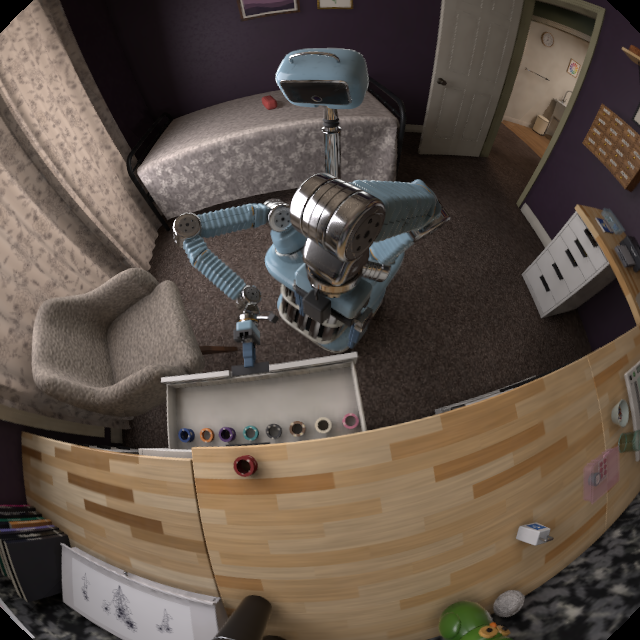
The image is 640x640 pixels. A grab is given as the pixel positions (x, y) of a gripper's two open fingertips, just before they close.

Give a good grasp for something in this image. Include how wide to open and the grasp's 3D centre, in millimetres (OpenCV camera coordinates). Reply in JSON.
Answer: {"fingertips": [[241, 451], [253, 478]], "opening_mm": 65, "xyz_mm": [-157, 313, 484]}

